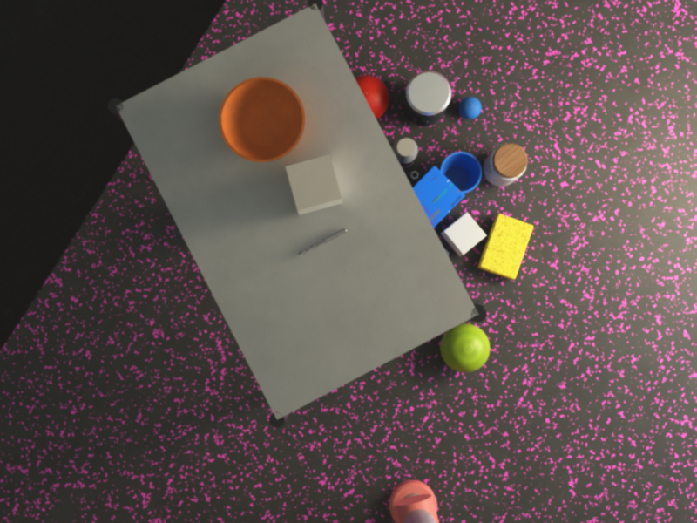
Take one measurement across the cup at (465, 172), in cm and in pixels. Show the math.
Real size ≈ 6.9 cm
Edges: (448, 155), (477, 184)
Apparent size = √((477 − 448)² + (184 − 155)²) = 41 px
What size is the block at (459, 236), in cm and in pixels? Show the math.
Real size ≈ 5.6 cm
Edges: (450, 245), (475, 224)
Apparent size = √((475 − 450)² + (245 − 224)²) = 33 px
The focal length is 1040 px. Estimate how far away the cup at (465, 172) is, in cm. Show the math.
Depth = focal length × real size ÷ apparent size = 1040 × 6.9 ÷ 41 = 175.0 cm
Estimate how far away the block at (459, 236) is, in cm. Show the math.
Depth = focal length × real size ÷ apparent size = 1040 × 5.6 ÷ 33 = 176.5 cm
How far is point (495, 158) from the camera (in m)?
1.700
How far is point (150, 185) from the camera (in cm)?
181.0
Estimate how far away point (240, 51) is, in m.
1.212
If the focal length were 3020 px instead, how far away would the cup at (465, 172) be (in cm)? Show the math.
Depth = focal length × real size ÷ apparent size = 3020 × 6.9 ÷ 41 = 508.2 cm
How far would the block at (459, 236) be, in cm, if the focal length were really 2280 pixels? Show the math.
Depth = focal length × real size ÷ apparent size = 2280 × 5.6 ÷ 33 = 386.9 cm
